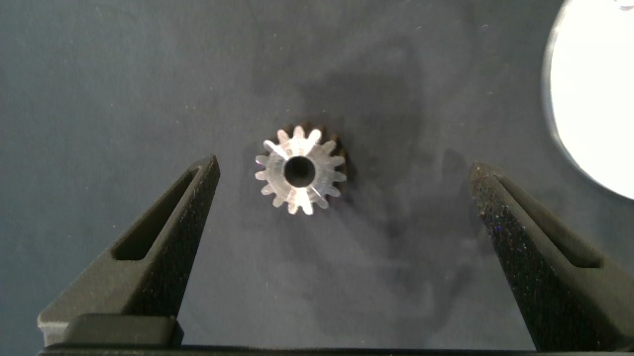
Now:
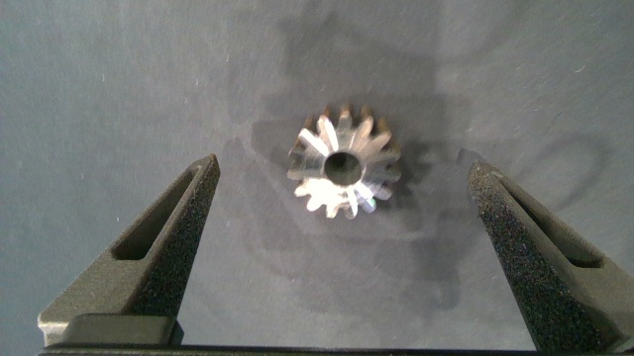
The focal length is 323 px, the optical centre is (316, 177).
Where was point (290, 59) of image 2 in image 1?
[261, 88]
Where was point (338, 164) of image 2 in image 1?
[297, 169]
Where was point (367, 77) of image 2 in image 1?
[322, 101]
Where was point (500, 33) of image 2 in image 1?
[424, 65]
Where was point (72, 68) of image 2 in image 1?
[88, 97]
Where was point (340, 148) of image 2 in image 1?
[297, 153]
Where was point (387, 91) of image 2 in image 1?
[339, 112]
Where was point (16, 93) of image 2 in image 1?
[41, 118]
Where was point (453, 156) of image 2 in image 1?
[398, 165]
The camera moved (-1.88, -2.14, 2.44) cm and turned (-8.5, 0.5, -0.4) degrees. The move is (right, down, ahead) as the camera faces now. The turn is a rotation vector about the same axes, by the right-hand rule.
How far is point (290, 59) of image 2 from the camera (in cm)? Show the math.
In image 1: (261, 88)
Lens distortion: small
Corrected for the turn = (261, 88) rotated by (8.5, -0.5, 0.4) degrees = (256, 33)
Parallax in x = 256 - 290 = -34 px
Pixels from centre = 256 - 316 = -60 px
Depth = (focal length * move right - pixels from centre * move ahead) / parallax = (323 * (-1.88) - (-60) * 2.44) / (-34) = (-607.24 - (-146.4)) / (-34) = -460.84 / (-34) = 13.6 cm
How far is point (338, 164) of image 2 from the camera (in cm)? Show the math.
In image 1: (297, 169)
Lens distortion: small
Corrected for the turn = (297, 169) rotated by (8.5, -0.5, 0.4) degrees = (294, 120)
Parallax in x = 294 - 338 = -44 px
Pixels from centre = 294 - 316 = -22 px
Depth = (focal length * move right - pixels from centre * move ahead) / parallax = (323 * (-1.88) - (-22) * 2.44) / (-44) = (-607.24 - (-53.68)) / (-44) = -553.56 / (-44) = 12.6 cm
